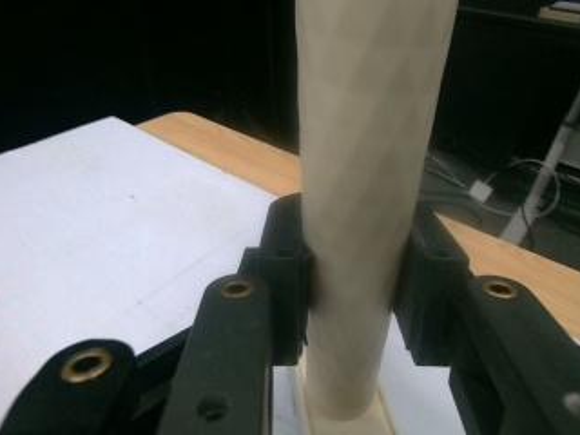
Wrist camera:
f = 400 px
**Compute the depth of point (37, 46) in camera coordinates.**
approx. 96cm

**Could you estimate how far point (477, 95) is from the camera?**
approx. 147cm

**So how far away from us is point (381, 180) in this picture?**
approx. 7cm

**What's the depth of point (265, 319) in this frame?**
approx. 6cm

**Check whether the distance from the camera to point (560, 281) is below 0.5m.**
yep

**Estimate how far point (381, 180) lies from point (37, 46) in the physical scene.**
approx. 115cm

